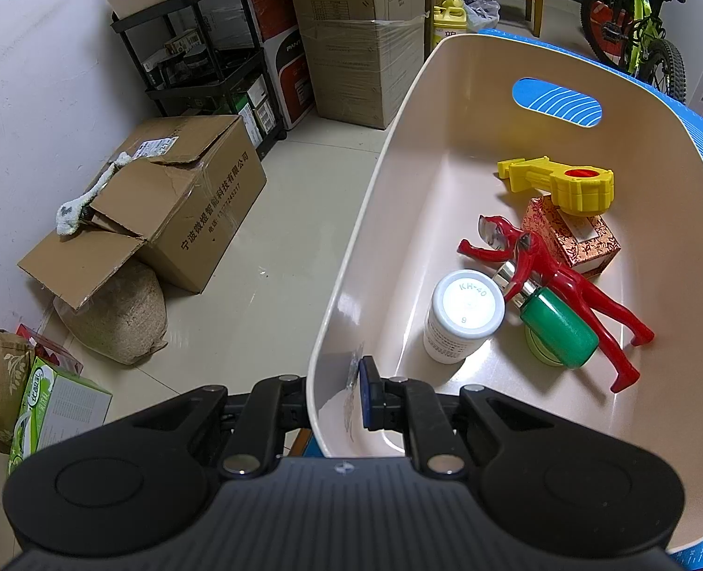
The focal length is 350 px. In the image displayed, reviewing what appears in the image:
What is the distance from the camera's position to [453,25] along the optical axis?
1.079 m

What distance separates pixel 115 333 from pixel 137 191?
31.7 centimetres

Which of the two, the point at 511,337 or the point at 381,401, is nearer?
the point at 381,401

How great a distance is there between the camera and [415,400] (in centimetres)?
9.3

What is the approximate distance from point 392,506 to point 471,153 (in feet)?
1.004

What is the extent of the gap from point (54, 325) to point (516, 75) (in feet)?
3.759

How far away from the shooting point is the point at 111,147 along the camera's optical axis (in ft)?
2.569

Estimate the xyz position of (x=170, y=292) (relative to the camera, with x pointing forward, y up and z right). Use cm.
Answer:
(81.6, -2.1, -46.8)

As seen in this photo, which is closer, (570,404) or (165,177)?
(570,404)

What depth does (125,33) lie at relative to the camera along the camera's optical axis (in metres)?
0.605

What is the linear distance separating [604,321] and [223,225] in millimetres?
809

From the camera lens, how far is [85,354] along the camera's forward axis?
29.69 inches

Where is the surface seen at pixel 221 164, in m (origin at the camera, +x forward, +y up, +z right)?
(0.745, 0.285, -0.305)

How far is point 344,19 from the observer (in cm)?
71.1

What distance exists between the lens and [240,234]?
877mm

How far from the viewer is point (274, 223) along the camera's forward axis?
2.895 ft

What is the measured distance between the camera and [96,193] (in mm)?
624

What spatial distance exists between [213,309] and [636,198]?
81.9 centimetres

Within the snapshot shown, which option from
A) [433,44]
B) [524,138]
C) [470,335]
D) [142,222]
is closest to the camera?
[470,335]

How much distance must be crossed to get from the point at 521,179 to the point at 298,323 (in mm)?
588

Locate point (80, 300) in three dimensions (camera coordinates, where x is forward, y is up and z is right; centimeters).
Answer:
(48.3, -2.9, -48.2)

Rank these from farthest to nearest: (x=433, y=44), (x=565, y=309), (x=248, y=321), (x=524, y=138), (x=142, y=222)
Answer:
(x=433, y=44), (x=248, y=321), (x=142, y=222), (x=524, y=138), (x=565, y=309)

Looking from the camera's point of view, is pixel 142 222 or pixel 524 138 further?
pixel 142 222
